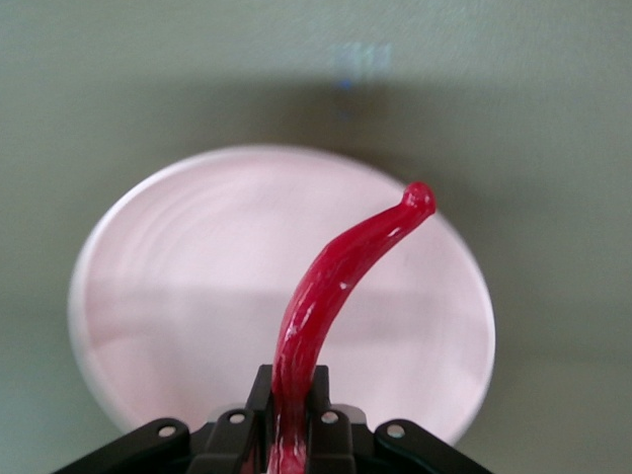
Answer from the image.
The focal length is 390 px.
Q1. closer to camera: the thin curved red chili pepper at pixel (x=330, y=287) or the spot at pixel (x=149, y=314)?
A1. thin curved red chili pepper at pixel (x=330, y=287)

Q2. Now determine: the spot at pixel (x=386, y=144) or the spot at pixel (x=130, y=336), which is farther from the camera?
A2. spot at pixel (x=130, y=336)

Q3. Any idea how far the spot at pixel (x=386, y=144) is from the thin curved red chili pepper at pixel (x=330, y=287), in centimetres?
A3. 7.0

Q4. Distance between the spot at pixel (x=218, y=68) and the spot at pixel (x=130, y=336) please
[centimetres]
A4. 14.1

